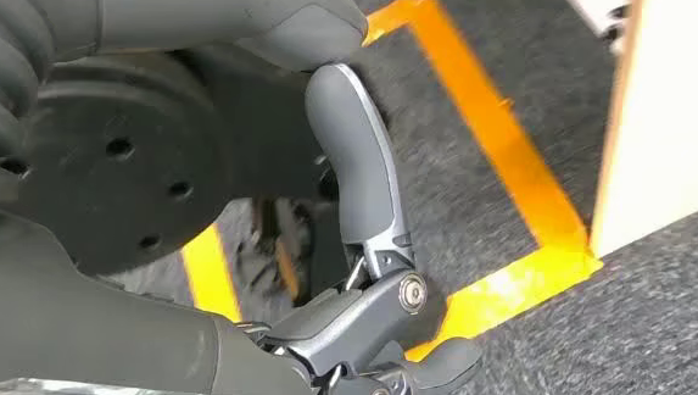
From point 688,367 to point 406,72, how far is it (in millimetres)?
654

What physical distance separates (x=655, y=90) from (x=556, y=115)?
441 millimetres

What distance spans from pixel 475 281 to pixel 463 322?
0.210 ft

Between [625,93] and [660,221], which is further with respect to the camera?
[660,221]

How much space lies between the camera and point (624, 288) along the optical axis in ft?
2.245

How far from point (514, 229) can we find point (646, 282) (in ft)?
0.624

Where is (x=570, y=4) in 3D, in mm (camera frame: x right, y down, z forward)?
(396, -345, 919)

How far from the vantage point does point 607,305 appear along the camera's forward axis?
68.2 cm

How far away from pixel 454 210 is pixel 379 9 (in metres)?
0.483

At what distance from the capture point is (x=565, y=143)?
2.658 ft

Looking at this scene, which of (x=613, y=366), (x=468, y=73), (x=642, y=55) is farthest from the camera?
(x=468, y=73)

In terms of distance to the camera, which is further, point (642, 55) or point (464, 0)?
point (464, 0)

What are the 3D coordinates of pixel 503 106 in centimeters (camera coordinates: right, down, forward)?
(26.3, -15.4, 88.0)

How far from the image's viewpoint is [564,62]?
88.0cm

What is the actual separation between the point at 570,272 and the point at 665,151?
26.1cm

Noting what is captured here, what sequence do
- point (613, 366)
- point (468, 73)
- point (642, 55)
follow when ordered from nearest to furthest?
point (642, 55) → point (613, 366) → point (468, 73)

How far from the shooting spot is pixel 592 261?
2.342ft

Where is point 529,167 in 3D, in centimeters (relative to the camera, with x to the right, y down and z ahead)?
(28.4, -4.7, 81.2)

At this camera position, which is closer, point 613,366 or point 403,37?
point 613,366

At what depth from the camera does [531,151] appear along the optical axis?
0.825 m

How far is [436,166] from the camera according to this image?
34.33 inches

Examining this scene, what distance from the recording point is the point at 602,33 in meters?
0.871

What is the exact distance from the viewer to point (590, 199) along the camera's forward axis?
0.754 metres
